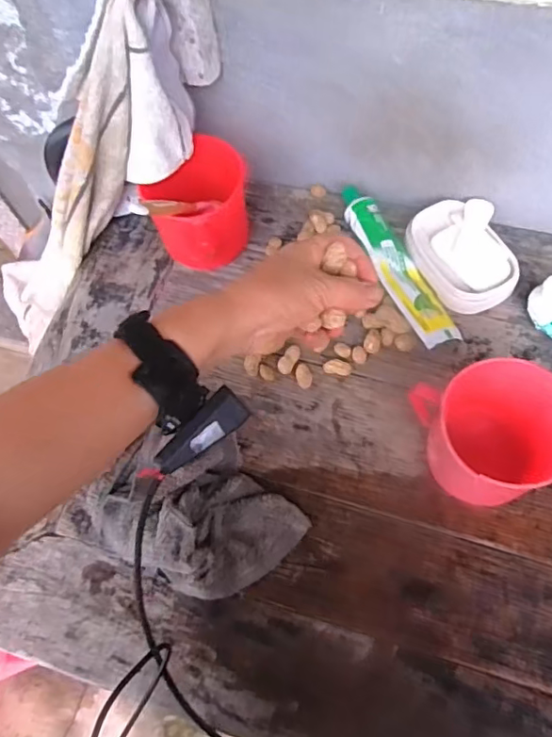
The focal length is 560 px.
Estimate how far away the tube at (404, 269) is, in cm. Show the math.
Edge pixels: (342, 188), (445, 342)
Real span ≈ 18.4 cm
Span in pixels = √((445 - 342)² + (342 - 188)²) = 185 px
Distance = focal length · real span / span in pixels = 560 · 18.4 / 185 = 55.7 cm
